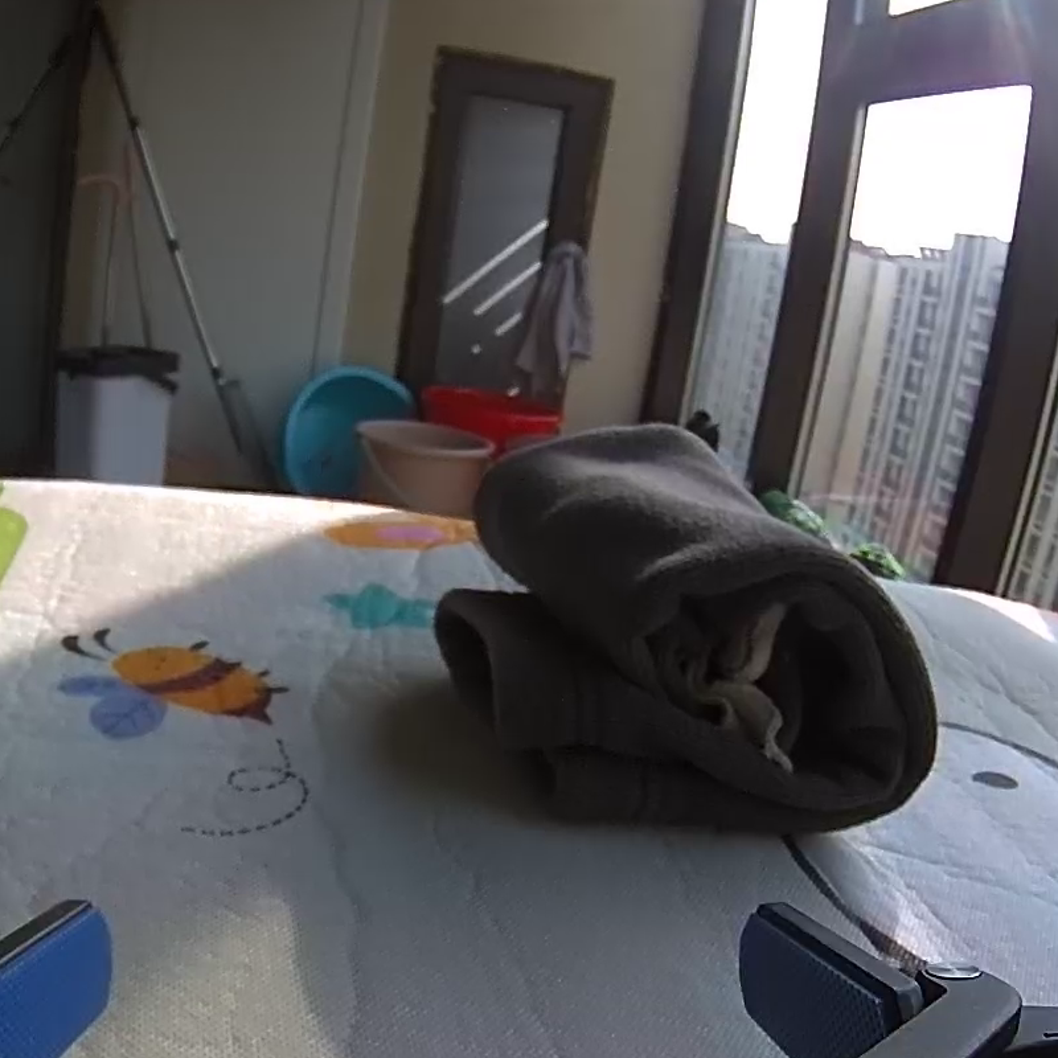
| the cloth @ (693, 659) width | 98 mm. |
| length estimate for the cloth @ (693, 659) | 156 mm. |
